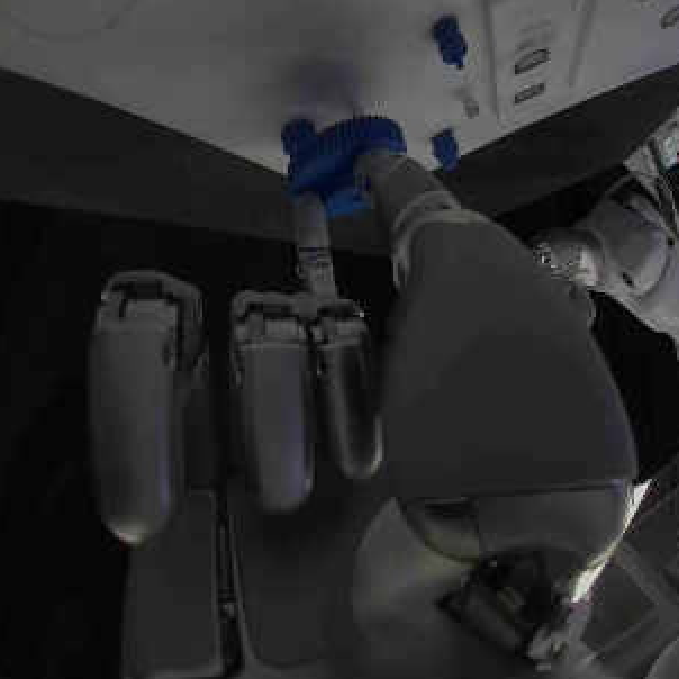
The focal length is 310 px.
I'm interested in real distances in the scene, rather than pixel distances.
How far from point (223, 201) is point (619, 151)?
0.622 m

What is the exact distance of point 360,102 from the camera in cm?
15.5

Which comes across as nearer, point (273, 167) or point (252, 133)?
point (252, 133)

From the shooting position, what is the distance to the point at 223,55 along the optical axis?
0.101 metres

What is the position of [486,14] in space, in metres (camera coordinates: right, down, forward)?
(0.068, -0.121, 0.096)

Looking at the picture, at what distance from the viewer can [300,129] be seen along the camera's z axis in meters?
0.157

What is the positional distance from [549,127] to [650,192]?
4.720 ft

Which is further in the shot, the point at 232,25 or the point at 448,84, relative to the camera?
the point at 448,84

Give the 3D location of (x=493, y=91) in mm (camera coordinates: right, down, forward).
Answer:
(103, -131, 156)

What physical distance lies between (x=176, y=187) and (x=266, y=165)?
0.066 metres

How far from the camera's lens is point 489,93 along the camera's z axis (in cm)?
16.3

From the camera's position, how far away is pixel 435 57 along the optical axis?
0.127m

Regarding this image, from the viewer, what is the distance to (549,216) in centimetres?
98.2

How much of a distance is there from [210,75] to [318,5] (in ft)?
0.182

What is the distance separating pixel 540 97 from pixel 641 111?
0.249 metres

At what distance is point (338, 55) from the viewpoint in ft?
0.384

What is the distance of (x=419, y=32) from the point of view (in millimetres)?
110

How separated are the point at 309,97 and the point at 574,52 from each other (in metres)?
0.180

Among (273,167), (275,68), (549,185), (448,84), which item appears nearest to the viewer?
(275,68)

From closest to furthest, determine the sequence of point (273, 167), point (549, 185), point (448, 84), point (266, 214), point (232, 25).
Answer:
point (232, 25) < point (448, 84) < point (273, 167) < point (266, 214) < point (549, 185)

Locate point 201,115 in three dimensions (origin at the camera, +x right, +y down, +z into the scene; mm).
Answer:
(-75, -88, 131)

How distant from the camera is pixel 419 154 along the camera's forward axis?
0.230 metres

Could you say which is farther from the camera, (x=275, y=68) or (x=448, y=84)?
(x=448, y=84)
